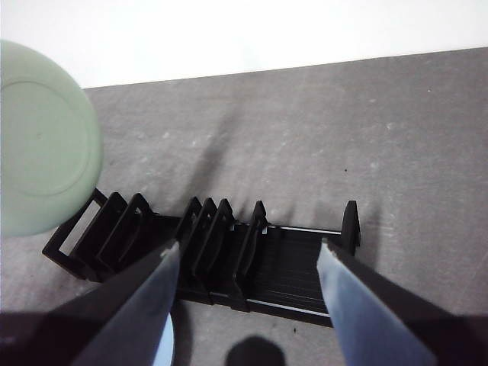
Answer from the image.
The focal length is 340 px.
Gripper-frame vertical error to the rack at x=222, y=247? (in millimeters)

It's 173 millimeters down in the gripper's frame.

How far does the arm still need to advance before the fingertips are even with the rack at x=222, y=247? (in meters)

Roughly 0.277 meters ahead of the tips.

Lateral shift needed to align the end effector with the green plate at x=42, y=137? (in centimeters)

It comes to 20.9 centimeters to the left.

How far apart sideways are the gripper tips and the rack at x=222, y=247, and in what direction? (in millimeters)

Close to 36 millimeters to the left.

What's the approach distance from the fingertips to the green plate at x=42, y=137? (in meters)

Close to 0.226 meters.

